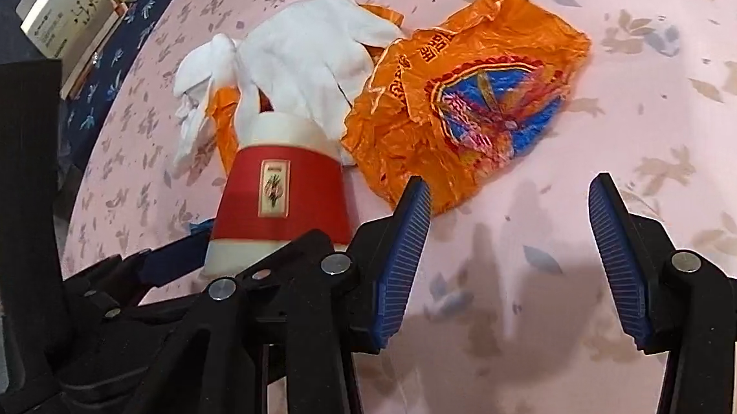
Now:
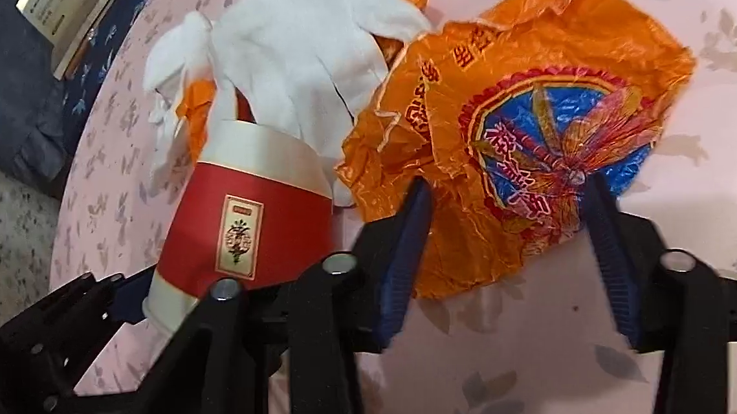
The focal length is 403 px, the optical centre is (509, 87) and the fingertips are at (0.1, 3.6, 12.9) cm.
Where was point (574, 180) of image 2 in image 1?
[509, 126]
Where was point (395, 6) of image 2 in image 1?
[379, 24]
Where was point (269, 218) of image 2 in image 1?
[295, 172]
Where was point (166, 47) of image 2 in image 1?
[194, 61]
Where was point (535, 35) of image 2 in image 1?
[477, 37]
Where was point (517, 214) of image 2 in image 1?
[468, 147]
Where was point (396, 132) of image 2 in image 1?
[383, 99]
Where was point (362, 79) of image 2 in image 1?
[356, 78]
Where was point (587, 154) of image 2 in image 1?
[517, 111]
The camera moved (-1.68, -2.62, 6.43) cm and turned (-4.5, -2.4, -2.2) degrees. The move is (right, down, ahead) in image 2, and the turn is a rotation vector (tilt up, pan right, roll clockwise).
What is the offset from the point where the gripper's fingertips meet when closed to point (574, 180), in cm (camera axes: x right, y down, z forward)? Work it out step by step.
In image 1: (509, 126)
Lens distortion: small
Without the rotation = (509, 126) rotated by (4.5, 2.4, 2.2) degrees = (525, 95)
Parallax in y = 95 - 180 = -85 px
Pixels from centre = 95 - 87 = 8 px
Depth = (focal length * move down - pixels from centre * move ahead) / parallax = (403 * (-2.62) - 8 * 6.43) / (-85) = (-1055.86 - 51.44) / (-85) = -1107.3 / (-85) = 13.0 cm
Right of the camera = (x - centre x) * depth / focal length = (574 - 509) * 13.0 / 403 = 2.1 cm
Down from the camera = (y - centre y) * depth / focal length = (180 - 87) * 13.0 / 403 = 3.0 cm
From the fingertips = (right, down, depth) - fingertips = (2.1, 3.0, 13.0) - (0.1, 3.6, 12.9) = (2.0, -0.6, 0.1) cm
If I closed now, would that point be between the fingertips? maybe
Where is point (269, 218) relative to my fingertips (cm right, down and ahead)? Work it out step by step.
In image 1: (295, 172)
Lens distortion: too large to triangulate
Estimated depth ≈ 11.3 cm
Right of the camera ≈ -8.1 cm
Down from the camera ≈ 4.4 cm
From the fingertips = (right, down, depth) - fingertips = (-8.1, 4.4, 11.3) - (0.1, 3.6, 12.9) = (-8.2, 0.8, -1.6) cm
If I closed now, would that point be between the fingertips? no
